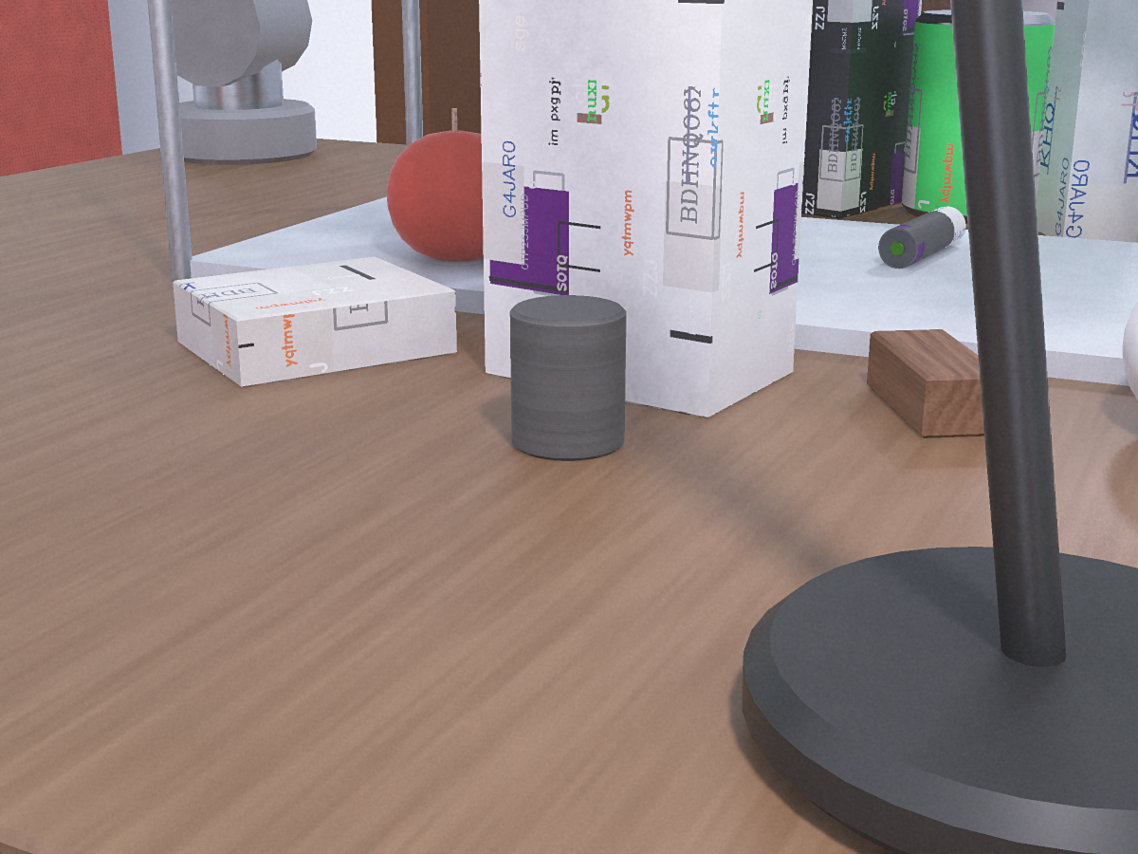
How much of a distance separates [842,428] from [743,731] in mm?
195

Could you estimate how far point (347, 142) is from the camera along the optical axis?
3.637ft

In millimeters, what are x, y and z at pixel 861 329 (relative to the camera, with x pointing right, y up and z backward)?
(110, 36, -547)

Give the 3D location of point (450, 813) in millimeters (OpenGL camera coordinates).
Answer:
(-21, -69, -262)

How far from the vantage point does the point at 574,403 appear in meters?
0.43

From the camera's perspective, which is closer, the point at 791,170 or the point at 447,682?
the point at 447,682

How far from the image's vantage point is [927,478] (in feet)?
1.39

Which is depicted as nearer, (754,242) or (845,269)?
(754,242)

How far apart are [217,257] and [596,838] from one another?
0.47 m

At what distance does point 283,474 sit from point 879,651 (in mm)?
205

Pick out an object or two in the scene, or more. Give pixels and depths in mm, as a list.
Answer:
- box (314, 320): 514 mm
- battery (921, 237): 644 mm

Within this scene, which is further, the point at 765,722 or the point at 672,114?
the point at 672,114

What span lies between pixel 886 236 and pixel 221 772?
0.45 m

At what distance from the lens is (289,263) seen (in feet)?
2.15

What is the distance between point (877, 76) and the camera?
0.81m

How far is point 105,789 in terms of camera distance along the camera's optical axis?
269mm

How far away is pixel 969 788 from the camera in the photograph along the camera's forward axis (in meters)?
0.24

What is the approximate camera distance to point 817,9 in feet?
2.59
